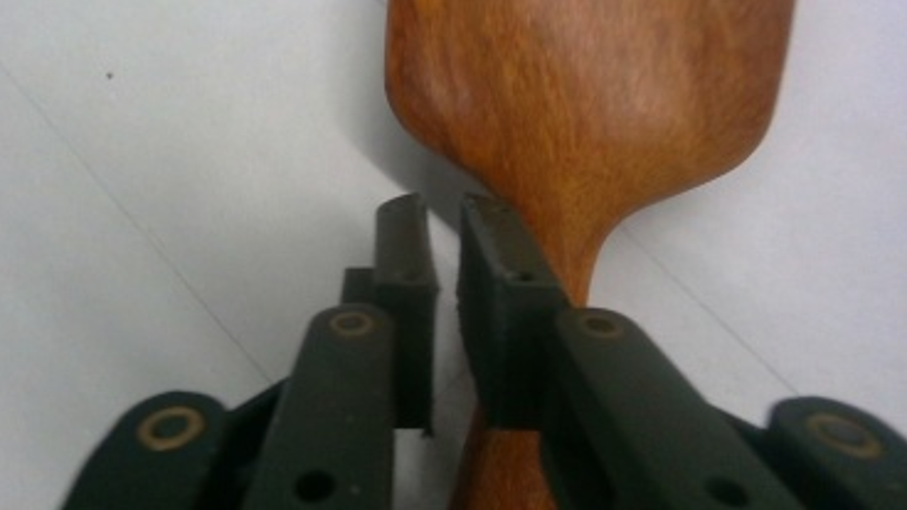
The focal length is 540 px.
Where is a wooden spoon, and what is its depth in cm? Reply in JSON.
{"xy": [587, 33], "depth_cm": 8.7}
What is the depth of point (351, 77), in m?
0.149
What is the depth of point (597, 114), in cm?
8.8
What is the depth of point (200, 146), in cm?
14.8
